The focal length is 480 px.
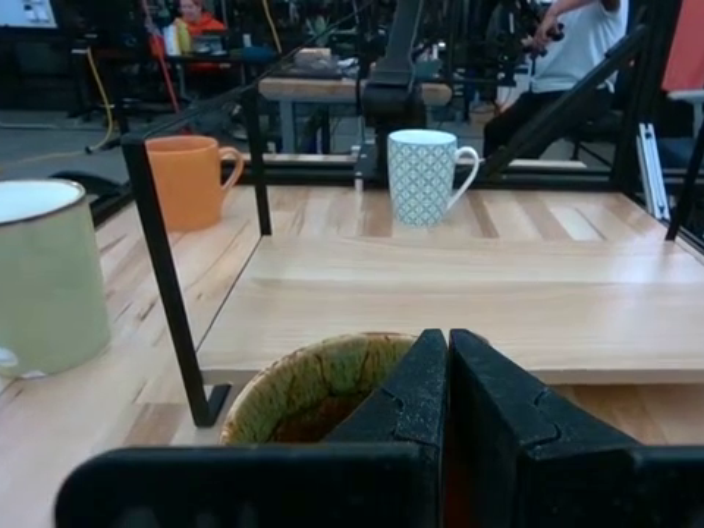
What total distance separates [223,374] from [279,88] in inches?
61.40

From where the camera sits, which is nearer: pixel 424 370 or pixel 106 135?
pixel 424 370

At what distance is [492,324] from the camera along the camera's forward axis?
323 mm

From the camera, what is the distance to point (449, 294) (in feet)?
1.187

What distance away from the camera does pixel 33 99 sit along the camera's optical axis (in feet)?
11.975

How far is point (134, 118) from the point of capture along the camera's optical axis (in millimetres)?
3472

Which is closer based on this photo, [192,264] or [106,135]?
[192,264]

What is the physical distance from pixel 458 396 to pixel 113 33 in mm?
3667

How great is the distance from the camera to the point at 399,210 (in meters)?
0.575

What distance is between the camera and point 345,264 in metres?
0.410

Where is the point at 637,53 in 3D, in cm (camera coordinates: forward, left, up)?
(59.5, -38.1, 28.2)

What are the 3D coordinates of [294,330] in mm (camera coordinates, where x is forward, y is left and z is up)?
(326, 38, -45)

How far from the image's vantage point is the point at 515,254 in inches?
16.58

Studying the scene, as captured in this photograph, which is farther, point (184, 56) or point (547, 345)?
point (184, 56)

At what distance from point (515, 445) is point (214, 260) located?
1.604 feet

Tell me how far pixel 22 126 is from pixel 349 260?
4.181 meters

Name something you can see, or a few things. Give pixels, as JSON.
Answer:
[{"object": "dark brown mug", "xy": [314, 395]}]

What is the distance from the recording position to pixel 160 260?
0.248 meters
